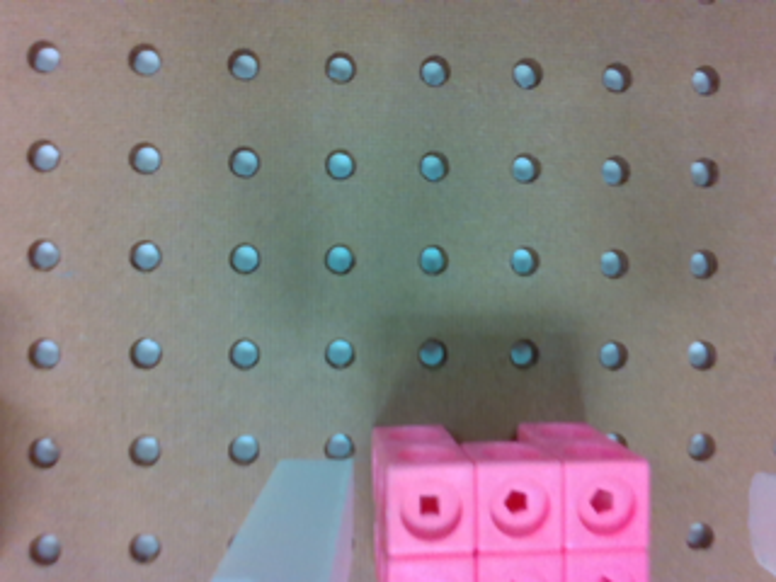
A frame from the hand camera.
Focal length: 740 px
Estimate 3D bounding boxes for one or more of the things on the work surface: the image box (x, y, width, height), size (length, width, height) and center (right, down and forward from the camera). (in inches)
1. pink plastic cube block: [463, 441, 100, 112]; [0.8, 0.8, 1.6]; [1.1, 1.8, 7.3] in
2. pink plastic cube block: [376, 441, 99, 117]; [0.8, 0.8, 1.6]; [0.3, 1.8, 7.2] in

